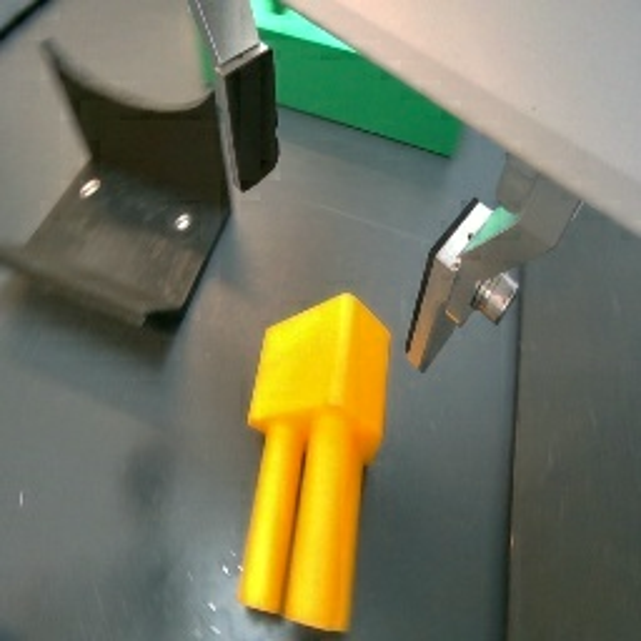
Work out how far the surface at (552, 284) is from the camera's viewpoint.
0.242 m
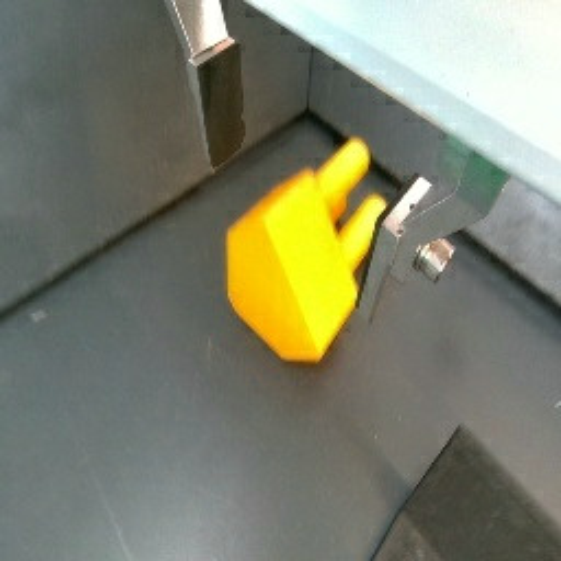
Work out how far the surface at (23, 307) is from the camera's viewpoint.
0.210 m
